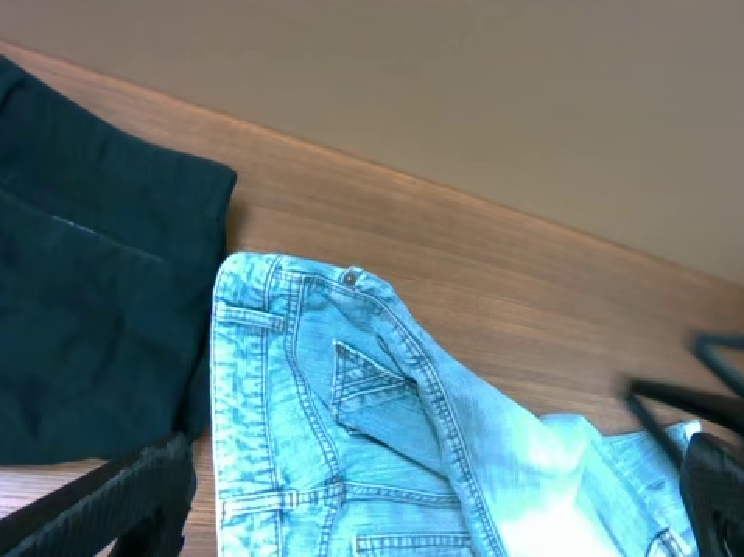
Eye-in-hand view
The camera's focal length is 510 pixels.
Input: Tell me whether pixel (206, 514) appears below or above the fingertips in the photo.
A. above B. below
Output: B.
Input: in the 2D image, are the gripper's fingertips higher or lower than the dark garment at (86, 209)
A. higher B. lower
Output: B.
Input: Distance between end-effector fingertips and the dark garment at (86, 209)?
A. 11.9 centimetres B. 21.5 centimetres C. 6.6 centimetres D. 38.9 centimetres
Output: D.
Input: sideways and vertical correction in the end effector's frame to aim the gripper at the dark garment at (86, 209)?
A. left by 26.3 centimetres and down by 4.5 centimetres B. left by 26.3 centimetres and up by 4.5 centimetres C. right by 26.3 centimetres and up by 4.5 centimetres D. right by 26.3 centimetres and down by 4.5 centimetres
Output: A.
